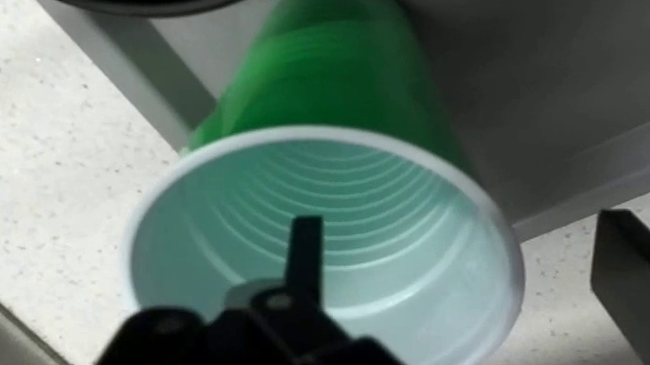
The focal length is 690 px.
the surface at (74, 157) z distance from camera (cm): 29.2
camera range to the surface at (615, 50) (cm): 24.7
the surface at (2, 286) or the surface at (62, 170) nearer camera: surface at (62, 170)
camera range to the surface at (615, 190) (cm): 27.1
